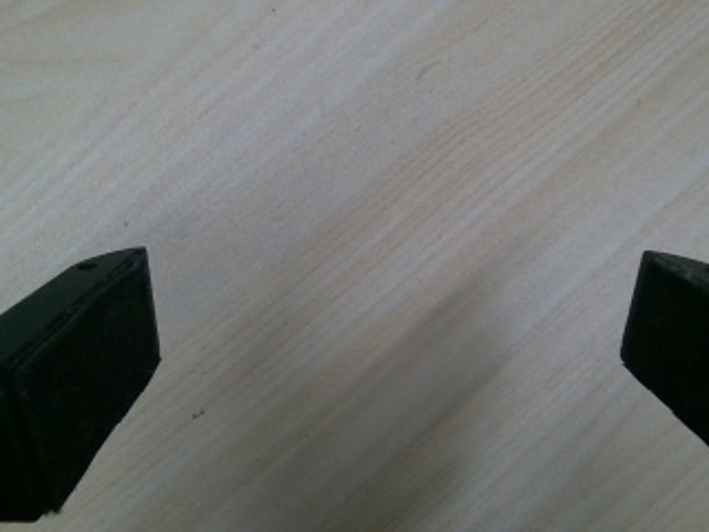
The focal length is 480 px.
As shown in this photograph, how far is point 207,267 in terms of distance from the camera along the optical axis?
12.9 centimetres

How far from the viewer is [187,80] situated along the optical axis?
0.443 feet

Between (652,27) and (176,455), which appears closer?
(176,455)

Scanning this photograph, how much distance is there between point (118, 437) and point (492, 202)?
0.118 meters

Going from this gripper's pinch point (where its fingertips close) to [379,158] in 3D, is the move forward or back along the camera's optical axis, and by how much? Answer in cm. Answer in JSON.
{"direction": "forward", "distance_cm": 2.4}

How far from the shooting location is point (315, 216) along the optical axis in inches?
5.22

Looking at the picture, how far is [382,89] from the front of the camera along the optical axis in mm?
138

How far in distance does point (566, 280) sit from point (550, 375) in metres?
0.027

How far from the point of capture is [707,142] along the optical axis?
142 millimetres

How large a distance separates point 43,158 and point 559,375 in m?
0.153

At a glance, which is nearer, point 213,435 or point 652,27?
point 213,435

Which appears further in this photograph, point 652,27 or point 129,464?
point 652,27

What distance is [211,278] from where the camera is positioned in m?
0.129

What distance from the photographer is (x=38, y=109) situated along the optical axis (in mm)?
132

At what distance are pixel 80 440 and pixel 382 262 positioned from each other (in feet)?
0.272

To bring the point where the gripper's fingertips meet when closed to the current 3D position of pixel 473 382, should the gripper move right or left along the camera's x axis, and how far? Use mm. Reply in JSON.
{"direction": "right", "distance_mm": 22}

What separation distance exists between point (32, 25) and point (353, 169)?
0.099 metres

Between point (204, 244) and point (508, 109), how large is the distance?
95 mm

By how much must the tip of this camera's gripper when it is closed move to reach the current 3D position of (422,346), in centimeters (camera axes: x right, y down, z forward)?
(0.8, 2.0, 1.8)

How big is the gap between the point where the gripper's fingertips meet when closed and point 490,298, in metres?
0.035

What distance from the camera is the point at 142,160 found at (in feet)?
0.432

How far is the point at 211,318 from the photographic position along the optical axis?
0.418ft

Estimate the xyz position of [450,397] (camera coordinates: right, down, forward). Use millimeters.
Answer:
(26, 35, 129)

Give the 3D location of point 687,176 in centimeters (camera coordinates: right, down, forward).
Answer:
(9.9, -2.7, 14.1)

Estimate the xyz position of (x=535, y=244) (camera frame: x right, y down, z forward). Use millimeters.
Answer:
(51, -6, 135)
